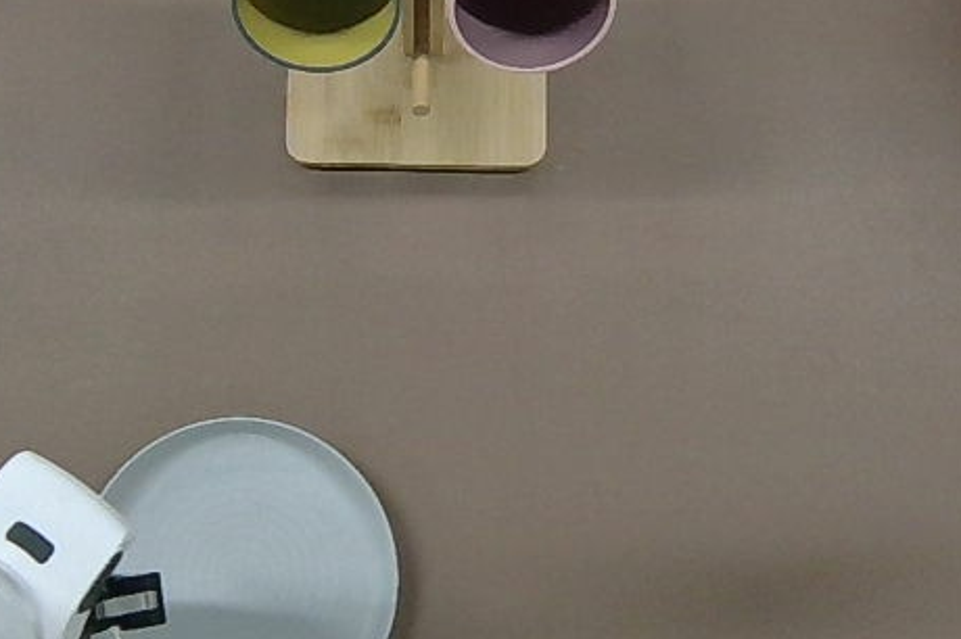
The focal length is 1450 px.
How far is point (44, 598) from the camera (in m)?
0.624
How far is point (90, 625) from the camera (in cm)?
70.5
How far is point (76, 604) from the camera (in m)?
0.629
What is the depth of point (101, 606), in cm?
72.2
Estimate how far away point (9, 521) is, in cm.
63.3
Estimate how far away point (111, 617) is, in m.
0.744
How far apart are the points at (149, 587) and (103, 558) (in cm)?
11.8
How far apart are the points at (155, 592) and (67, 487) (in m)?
0.128
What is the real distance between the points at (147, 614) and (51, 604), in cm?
12.8
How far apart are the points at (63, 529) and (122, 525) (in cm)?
2.5
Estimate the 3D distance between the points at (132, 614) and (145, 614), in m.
0.009
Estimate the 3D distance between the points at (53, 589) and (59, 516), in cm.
3.2
